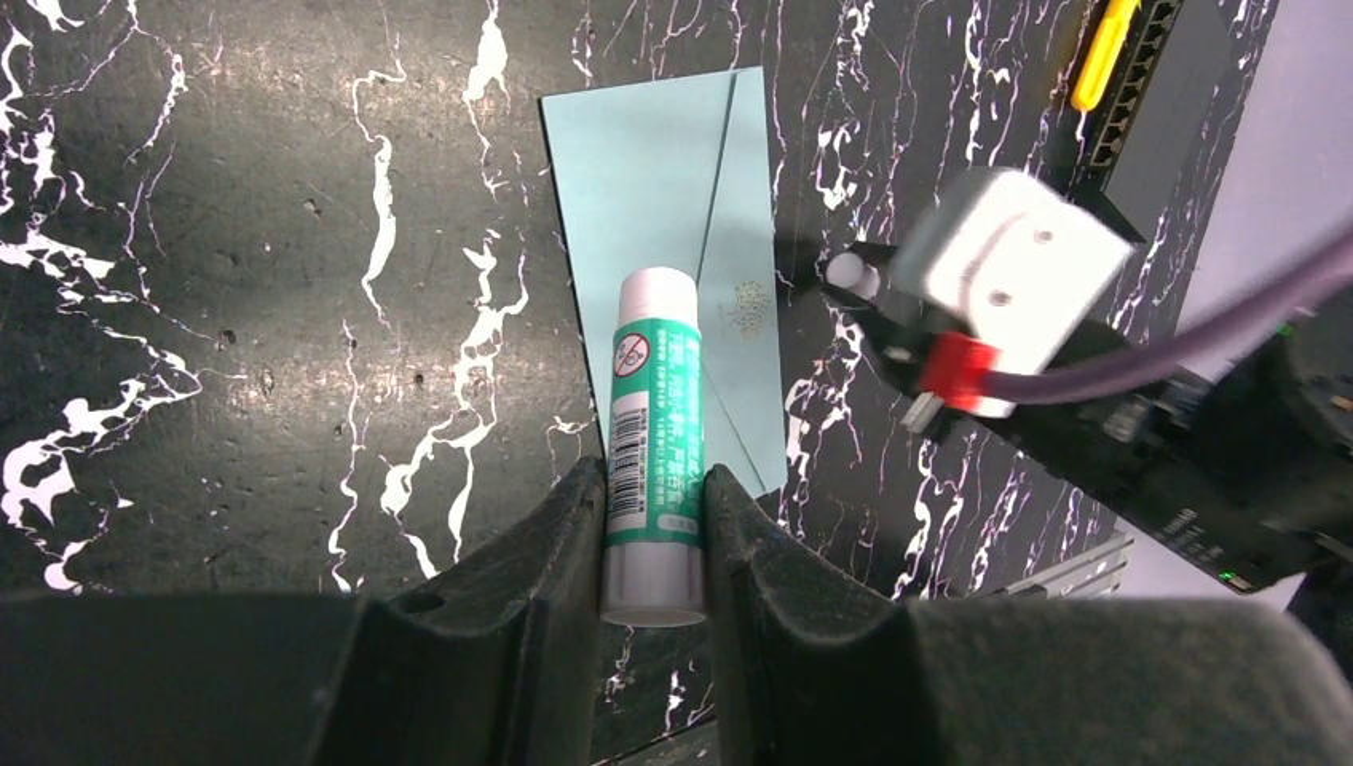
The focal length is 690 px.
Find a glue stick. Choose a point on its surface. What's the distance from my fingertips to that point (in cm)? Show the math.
Where the fingertips would meet: at (653, 471), depth ≈ 14.9 cm
Glue stick: at (654, 450), depth ≈ 13.0 cm
Ahead = object depth - fingertip depth = 13.0 - 14.9 = -1.9 cm
Right of the fingertips ≈ 0.1 cm
Down from the fingertips ≈ -0.6 cm
Straight-line distance = √(ahead² + right² + down²) = √((-1.9)² + 0.1² + (-0.6)²) = 2.0 cm
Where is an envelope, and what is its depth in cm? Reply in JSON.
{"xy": [659, 144], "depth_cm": 29.0}
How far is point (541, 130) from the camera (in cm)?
26.1
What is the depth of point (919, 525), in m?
0.504
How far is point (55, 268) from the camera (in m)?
0.192
